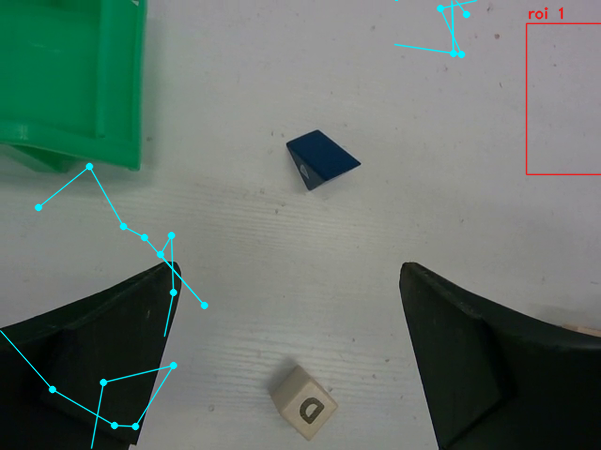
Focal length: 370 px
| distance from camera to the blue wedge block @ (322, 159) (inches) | 10.1 |
